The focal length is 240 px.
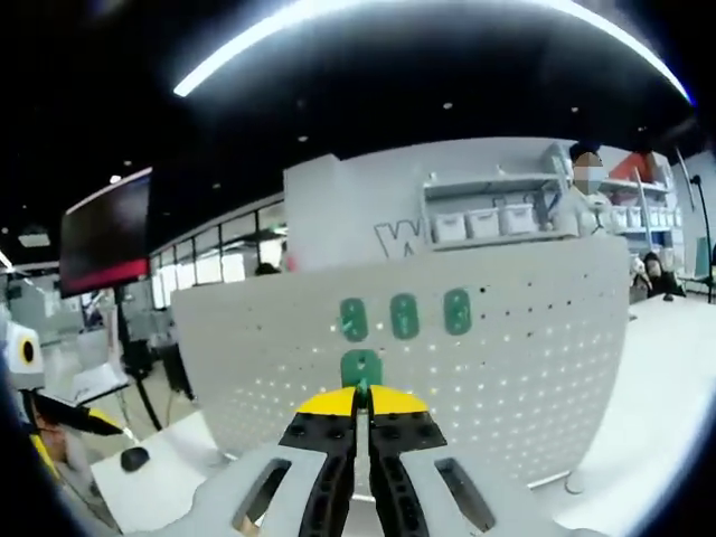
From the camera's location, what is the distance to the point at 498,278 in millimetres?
200

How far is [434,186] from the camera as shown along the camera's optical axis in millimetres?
1981

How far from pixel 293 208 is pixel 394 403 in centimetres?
306.1

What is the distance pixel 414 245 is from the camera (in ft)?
8.733

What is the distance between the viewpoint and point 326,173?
277.1 cm

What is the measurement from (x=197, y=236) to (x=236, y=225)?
1.263 metres

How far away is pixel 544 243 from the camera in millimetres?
185

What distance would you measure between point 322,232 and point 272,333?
8.627ft

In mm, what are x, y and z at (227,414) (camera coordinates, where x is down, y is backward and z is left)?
(246, -321, 241)

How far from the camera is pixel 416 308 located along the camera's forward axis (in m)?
0.223

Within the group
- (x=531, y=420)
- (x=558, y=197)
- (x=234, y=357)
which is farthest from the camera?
(x=558, y=197)

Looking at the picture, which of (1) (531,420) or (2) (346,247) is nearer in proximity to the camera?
(1) (531,420)

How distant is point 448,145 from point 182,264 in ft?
18.089

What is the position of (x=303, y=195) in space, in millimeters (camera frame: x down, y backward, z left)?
(-1040, -2835, 746)

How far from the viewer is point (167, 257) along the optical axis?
4326 millimetres

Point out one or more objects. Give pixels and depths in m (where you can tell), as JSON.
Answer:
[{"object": "green hook", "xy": [360, 367]}, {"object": "pegboard", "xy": [537, 337], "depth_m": 0.190}]

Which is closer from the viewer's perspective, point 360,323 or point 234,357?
point 360,323

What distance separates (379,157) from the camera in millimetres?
2690
